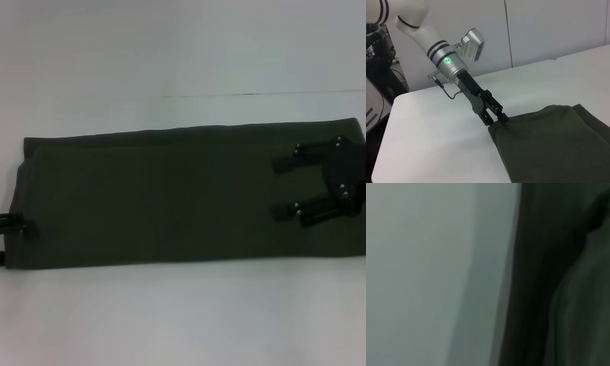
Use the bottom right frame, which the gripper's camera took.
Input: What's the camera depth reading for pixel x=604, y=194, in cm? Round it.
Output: 30 cm
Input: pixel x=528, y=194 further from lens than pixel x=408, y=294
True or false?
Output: true
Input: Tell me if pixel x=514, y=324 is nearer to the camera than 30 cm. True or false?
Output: true
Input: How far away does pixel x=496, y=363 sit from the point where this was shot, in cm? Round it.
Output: 22 cm
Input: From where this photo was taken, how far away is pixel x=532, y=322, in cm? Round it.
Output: 24 cm
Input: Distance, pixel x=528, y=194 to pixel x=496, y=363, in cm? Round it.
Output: 8 cm
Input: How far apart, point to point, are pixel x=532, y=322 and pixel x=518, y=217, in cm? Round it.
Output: 5 cm
